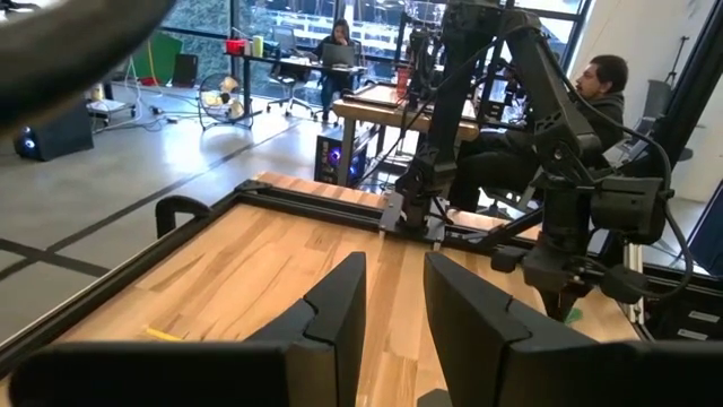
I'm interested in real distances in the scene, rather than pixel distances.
Query: Work out how far pixel (576,308) is from pixel (542,311).
Result: about 6.8cm
Query: distance from camera to pixel (397,207)?
Result: about 72.3cm
Query: Which is the more faraway one, pixel (369,271) or pixel (99,193)?
Result: pixel (99,193)
Query: Pixel (99,193) from pixel (634,96), distance?
Result: about 480.9cm
Query: camera to pixel (576,308) distance pls
Result: about 58.9cm
Query: Depth to pixel (460,280), please.
Result: about 8.5cm
Query: what is distance between pixel (460,280) and pixel (397,207)
Result: about 64.0cm
